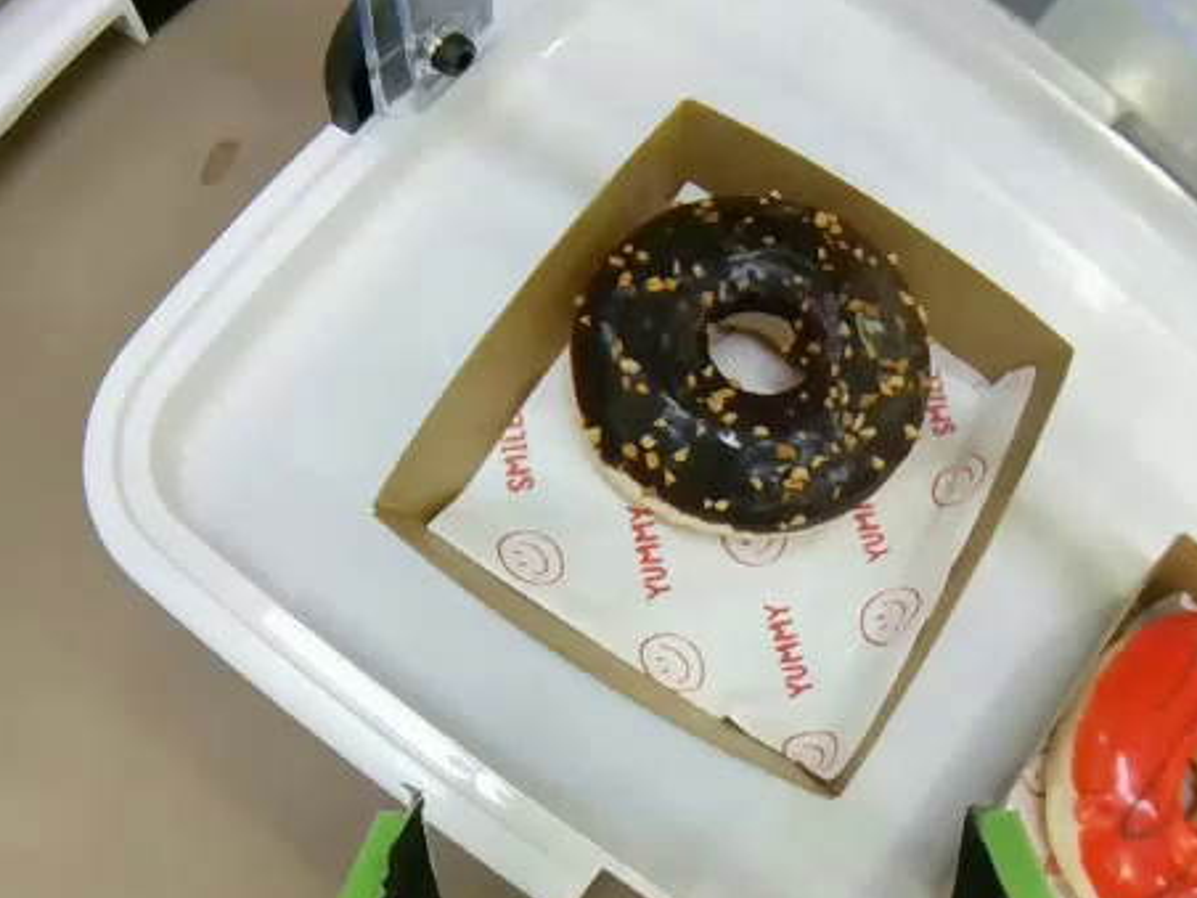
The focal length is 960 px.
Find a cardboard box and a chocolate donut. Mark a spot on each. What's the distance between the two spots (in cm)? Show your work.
Cardboard box: pixel (703, 147), depth ≈ 24.7 cm
Chocolate donut: pixel (718, 454), depth ≈ 22.0 cm
Gap across the image ≈ 9.0 cm
Depth gap = 24.7 - 22.0 = 2.7 cm
Distance = √(gap across the image² + depth gap²) = √(9.0² + 2.7²) = 9.4 cm
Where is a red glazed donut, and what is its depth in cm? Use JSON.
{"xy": [1185, 758], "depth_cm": 22.3}
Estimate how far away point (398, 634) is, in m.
0.234
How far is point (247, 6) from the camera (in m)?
0.268
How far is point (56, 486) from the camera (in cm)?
23.7
